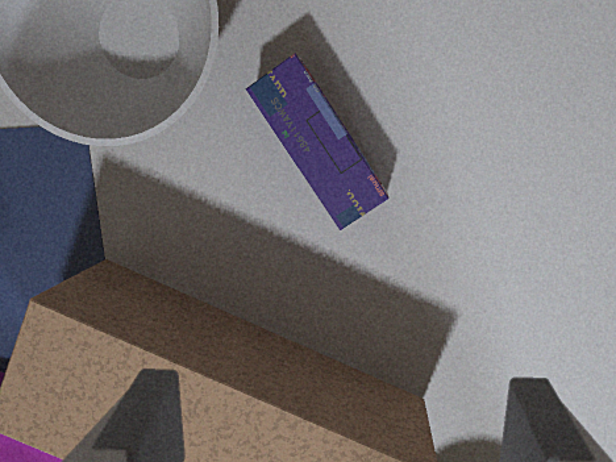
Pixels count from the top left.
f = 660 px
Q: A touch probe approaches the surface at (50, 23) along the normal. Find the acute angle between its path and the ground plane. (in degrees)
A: 31
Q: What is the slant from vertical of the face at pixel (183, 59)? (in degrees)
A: 34
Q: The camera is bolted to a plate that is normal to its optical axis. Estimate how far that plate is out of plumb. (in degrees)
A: 80
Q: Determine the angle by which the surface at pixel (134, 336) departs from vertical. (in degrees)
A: 1
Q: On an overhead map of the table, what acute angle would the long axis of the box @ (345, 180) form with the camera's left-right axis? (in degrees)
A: 56
